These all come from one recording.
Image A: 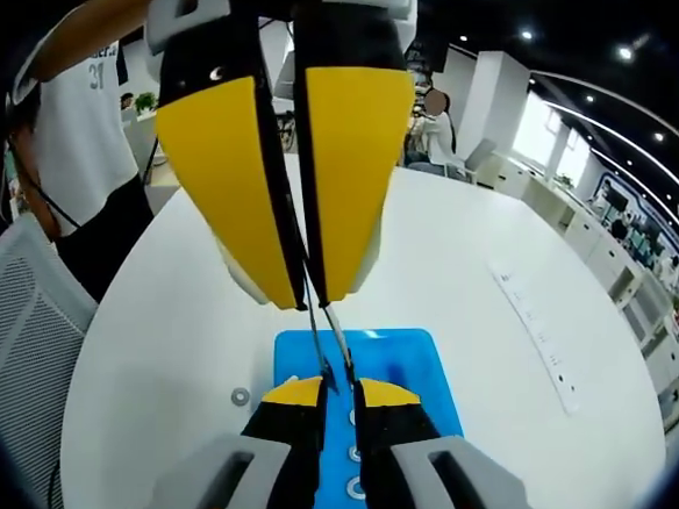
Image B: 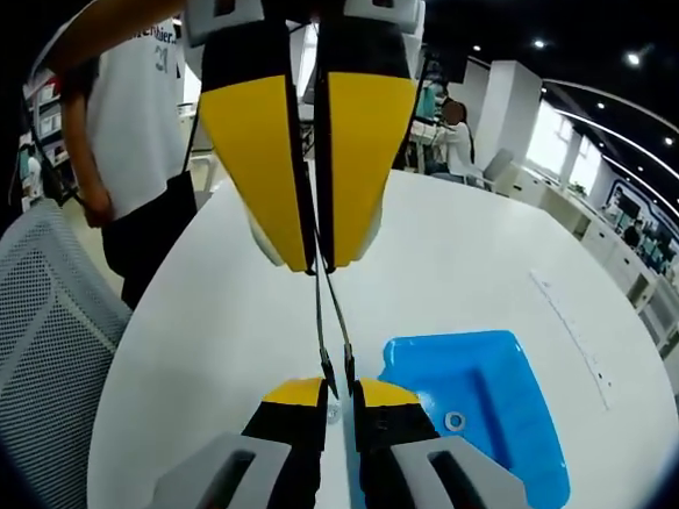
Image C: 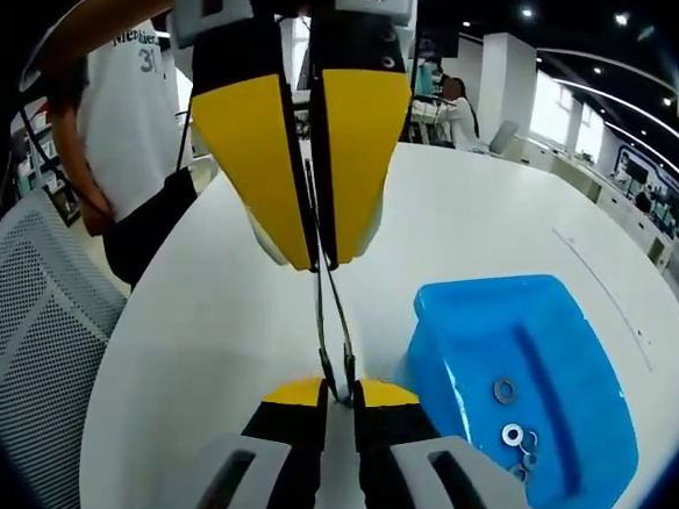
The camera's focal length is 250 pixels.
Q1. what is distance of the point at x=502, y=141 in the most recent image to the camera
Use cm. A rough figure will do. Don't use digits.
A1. One hundred fifty-eight centimetres.

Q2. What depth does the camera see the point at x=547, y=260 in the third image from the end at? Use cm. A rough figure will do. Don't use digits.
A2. Forty-five centimetres.

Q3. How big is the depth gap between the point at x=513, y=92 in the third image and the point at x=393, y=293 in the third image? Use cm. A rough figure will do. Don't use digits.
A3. Two hundred thirty-nine centimetres.

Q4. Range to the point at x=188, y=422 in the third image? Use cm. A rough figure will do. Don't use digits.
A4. Ten centimetres.

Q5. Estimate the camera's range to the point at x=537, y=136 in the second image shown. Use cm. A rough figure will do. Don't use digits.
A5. Two hundred ninety-nine centimetres.

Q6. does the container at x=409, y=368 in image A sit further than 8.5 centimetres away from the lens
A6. Yes.

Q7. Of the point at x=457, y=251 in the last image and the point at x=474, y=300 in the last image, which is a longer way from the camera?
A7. The point at x=457, y=251 in the last image.

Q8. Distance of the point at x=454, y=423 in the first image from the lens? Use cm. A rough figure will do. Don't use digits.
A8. Twelve centimetres.

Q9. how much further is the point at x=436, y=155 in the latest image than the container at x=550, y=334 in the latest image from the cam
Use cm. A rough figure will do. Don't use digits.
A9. Forty-four centimetres.

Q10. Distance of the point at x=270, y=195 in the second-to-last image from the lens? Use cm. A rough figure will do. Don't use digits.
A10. Five centimetres.

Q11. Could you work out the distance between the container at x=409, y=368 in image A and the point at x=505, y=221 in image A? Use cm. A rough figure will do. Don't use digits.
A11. Fifty-nine centimetres.

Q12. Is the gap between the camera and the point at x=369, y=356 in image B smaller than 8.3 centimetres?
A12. No.

